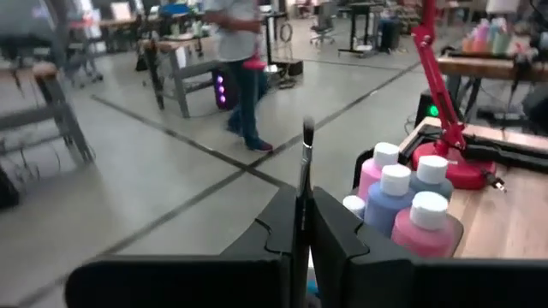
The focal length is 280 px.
Checking: how far is the spot at (386,167) from my camera right now? In feet, please.

The camera is 1.0 ft from the spot at (386,167).

Estimate depth: the spot at (455,62). In feet, please.

4.8 ft, roughly.

How far does the spot at (89,232) sit from the spot at (151,249)? In feet, please.

~1.6 ft

between the spot at (89,232) and the spot at (363,23) which is further from camera

The spot at (363,23) is further.

Looking at this photo, what's the depth of the spot at (151,249)? In feet, please.

Somewhere near 5.2 ft.

